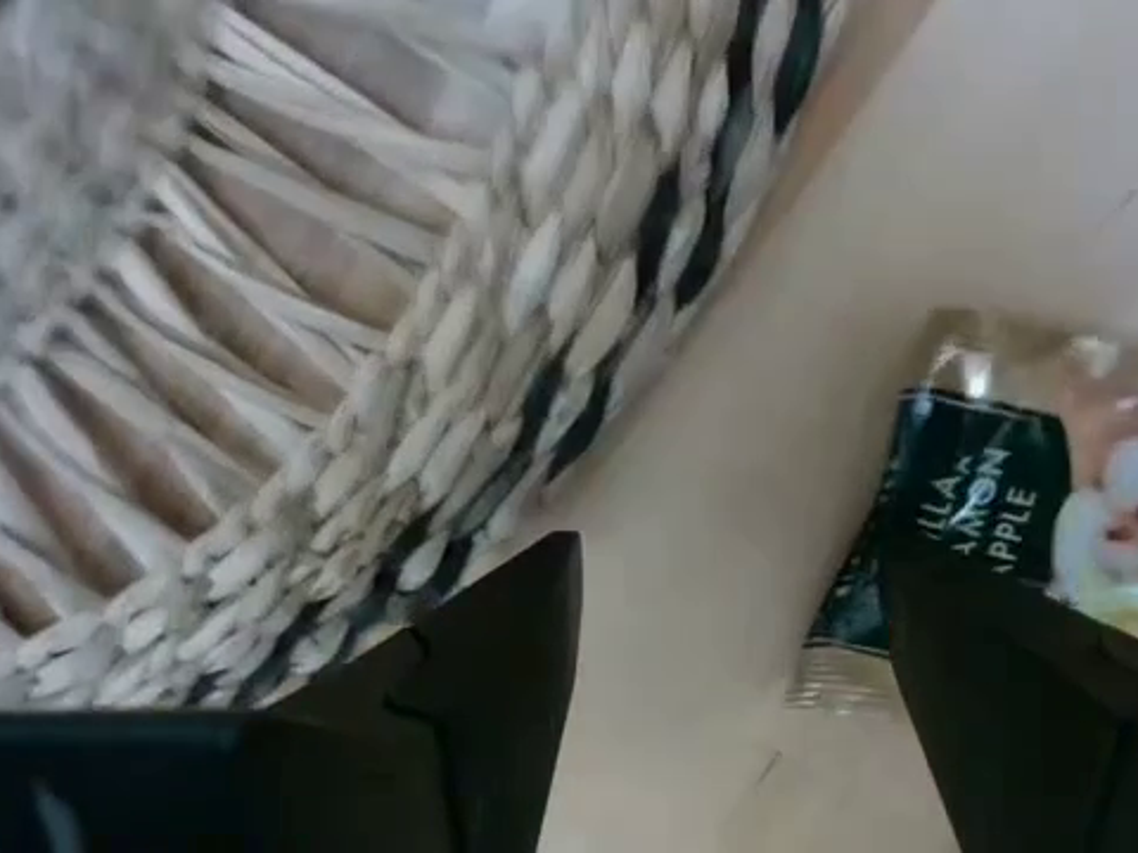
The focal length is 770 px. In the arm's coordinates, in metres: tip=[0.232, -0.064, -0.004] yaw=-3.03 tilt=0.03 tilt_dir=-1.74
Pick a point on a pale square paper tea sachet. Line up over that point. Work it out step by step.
Pale square paper tea sachet: at (1113, 534)
Spot straight below the gripper: (731, 539)
Error right in the image ≈ 0.054 m
Error up in the image ≈ 0.003 m
Image right, in the arm's axes = (cos(yaw), sin(yaw)) = (cos(-3.03), sin(-3.03)) = (-0.994, -0.111)
Image up, in the arm's axes = (-sin(yaw), cos(yaw)) = (0.111, -0.994)
Move = error right × image right + error up × image up = 0.054 × (-0.994, -0.111) + 0.003 × (0.111, -0.994) = (-0.053, -0.009) m
New position = tip + move = (0.232, -0.064) + (-0.053, -0.009) = (0.179, -0.073) m
Length of the move = √((-0.053)² + (-0.009)²) = 0.054 m
Lined up before the move (within 0.02 m)? 0.054 ≥ 0.02, so no
